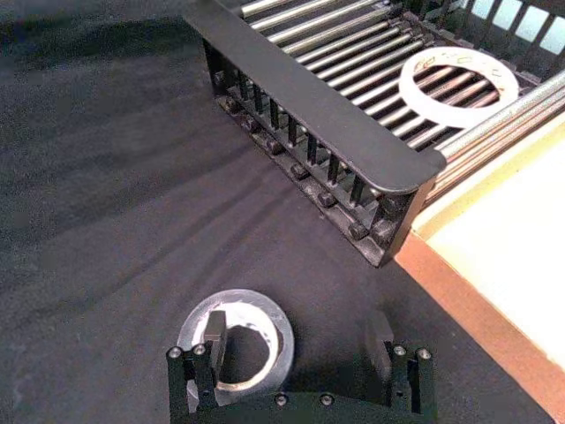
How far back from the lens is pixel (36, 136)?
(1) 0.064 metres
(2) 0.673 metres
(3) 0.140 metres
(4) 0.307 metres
4

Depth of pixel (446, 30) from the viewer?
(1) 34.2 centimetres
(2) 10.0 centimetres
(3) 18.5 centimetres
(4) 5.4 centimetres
1

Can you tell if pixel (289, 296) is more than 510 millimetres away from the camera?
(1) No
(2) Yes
1

